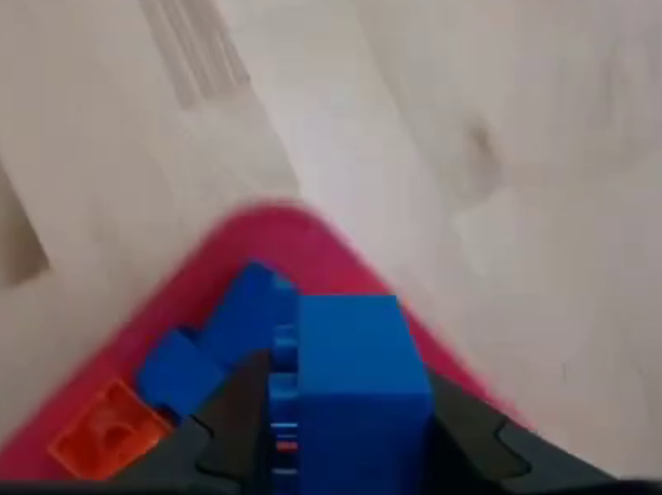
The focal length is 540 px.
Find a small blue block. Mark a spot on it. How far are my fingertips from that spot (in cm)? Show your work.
Where the fingertips would meet: pixel (332, 369), depth ≈ 10.9 cm
Small blue block: pixel (180, 377), depth ≈ 16.6 cm
Forward = object depth − fingertip depth = 16.6 − 10.9 = 5.7 cm
Right of the fingertips ≈ -4.1 cm
Down from the fingertips ≈ 1.2 cm
Distance = √(forward² + right² + down²) = √(5.7² + (-4.1)² + 1.2²) = 7.1 cm
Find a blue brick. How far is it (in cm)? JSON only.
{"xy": [256, 307], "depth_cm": 17.7}
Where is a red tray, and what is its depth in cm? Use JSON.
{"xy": [274, 235], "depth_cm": 19.6}
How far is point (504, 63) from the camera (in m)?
0.21
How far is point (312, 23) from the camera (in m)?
0.20
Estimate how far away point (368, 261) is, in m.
0.20
